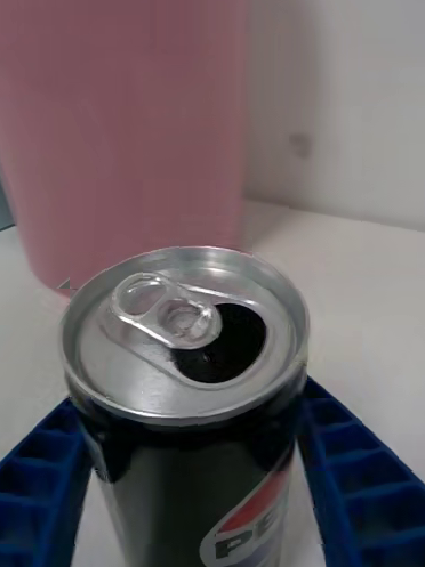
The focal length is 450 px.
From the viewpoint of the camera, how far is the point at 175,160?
220 mm

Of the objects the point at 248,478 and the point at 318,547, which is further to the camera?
the point at 318,547

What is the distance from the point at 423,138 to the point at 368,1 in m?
0.09

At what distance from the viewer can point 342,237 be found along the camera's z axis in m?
0.31

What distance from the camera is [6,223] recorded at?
334 mm

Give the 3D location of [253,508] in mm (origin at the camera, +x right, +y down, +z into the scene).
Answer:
(9, 51, 106)

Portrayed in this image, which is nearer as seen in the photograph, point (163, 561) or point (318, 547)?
point (163, 561)

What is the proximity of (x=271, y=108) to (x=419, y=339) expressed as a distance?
185 mm

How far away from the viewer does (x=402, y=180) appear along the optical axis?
0.31 metres

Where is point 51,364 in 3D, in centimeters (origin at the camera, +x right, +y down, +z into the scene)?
(-8.1, 4.1, 22.5)

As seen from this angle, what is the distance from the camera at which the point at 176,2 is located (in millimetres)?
178

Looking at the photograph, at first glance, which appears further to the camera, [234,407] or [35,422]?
[35,422]

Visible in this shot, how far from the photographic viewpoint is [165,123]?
207mm

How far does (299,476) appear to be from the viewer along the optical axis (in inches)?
6.95

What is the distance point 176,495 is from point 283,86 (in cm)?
28.0

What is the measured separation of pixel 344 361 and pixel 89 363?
0.15 m

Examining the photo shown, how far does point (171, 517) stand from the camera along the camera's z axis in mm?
101

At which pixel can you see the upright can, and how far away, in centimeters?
(190, 422), 8.6 centimeters
